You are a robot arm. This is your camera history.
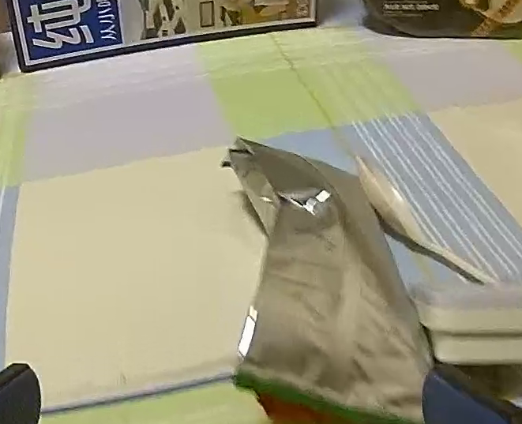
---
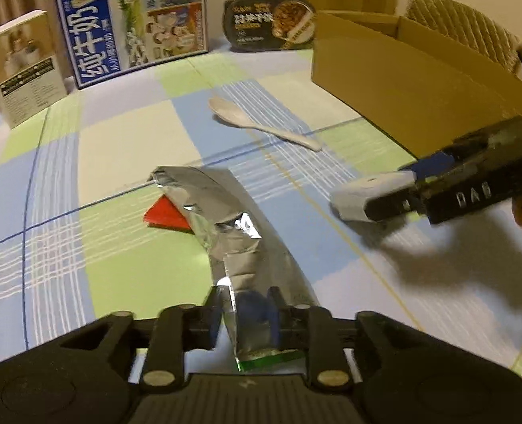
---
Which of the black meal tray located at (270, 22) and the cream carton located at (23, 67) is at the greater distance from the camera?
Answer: the black meal tray
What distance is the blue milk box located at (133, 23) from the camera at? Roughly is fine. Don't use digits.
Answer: four hundred thirty-one millimetres
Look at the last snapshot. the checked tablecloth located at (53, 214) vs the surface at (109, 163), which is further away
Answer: the surface at (109, 163)
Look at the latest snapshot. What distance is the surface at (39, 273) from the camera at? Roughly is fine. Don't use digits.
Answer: two hundred sixteen millimetres
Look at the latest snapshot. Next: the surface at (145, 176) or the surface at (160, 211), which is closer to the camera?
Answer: the surface at (160, 211)
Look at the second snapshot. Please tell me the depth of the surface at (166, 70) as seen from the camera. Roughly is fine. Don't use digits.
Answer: four hundred ninety-nine millimetres
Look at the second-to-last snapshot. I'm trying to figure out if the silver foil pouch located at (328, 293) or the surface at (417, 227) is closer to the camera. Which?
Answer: the silver foil pouch located at (328, 293)
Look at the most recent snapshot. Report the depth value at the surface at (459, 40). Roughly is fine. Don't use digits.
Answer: six hundred fifty millimetres
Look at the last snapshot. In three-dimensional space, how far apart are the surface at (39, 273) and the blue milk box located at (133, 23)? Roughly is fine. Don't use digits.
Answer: four hundred fifty-nine millimetres
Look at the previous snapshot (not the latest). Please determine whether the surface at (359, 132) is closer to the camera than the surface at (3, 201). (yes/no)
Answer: no
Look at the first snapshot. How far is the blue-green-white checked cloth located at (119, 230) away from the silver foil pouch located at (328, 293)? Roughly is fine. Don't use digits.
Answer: one hundred fifty-four millimetres
